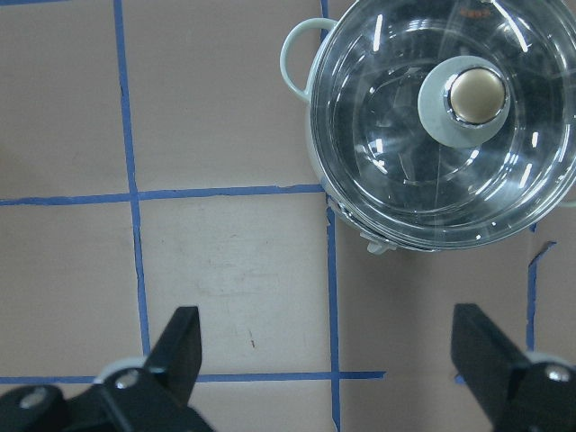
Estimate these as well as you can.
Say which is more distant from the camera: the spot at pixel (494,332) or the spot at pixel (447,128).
spot at pixel (447,128)
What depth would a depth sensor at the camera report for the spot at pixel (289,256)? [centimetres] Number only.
51.1
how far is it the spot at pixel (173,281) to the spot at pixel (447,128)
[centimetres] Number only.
36.8
